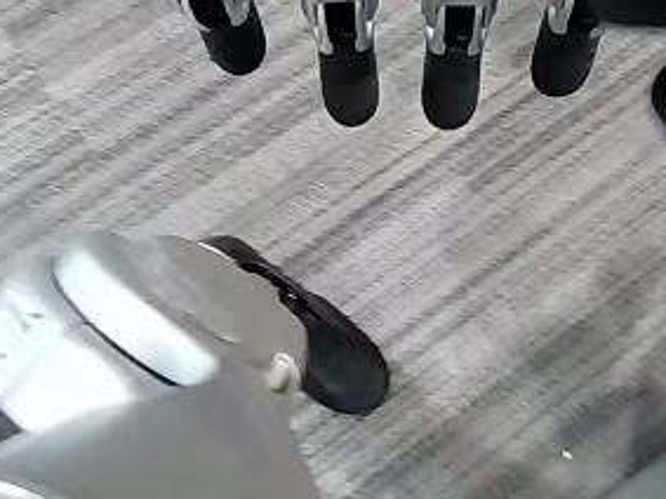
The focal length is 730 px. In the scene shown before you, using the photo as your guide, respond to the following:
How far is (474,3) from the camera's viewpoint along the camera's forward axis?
163mm

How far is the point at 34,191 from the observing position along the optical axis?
1.922 feet

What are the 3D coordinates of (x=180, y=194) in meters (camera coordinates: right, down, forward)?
(-0.117, -0.043, 0.579)

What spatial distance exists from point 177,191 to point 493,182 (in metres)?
0.25

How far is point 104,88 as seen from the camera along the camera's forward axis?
59.1 centimetres

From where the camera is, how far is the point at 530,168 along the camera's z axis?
57.7 centimetres

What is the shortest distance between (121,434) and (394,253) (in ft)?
1.30

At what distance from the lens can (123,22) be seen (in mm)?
592

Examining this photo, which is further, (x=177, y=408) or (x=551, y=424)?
(x=551, y=424)

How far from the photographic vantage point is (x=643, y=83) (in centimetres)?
57.9

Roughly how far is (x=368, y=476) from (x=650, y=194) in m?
0.32

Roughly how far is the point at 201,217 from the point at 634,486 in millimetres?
392

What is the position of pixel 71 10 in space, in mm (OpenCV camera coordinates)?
(-203, -188, 597)

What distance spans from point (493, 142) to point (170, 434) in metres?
0.43

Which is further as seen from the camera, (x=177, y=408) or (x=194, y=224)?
(x=194, y=224)

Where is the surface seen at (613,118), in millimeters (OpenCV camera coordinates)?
(228, -107, 579)

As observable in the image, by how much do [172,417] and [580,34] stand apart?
150mm

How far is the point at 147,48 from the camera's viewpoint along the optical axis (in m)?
0.59

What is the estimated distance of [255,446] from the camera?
21.8 cm

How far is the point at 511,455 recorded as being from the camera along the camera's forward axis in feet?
1.86

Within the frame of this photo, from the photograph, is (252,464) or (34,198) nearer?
(252,464)
